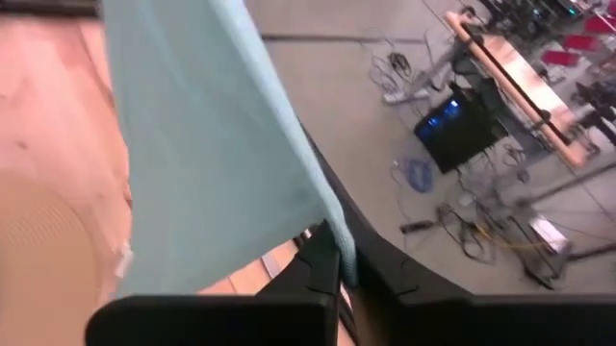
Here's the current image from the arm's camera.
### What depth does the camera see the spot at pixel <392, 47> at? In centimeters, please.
About 321.6 centimeters

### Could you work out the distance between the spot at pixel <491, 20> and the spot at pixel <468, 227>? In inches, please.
About 59.6 inches

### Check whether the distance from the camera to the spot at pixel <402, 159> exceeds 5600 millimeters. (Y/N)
N

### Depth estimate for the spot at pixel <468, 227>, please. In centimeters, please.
About 222.7 centimeters

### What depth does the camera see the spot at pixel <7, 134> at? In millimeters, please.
About 454 millimeters

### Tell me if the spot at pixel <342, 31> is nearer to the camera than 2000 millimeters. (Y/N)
N

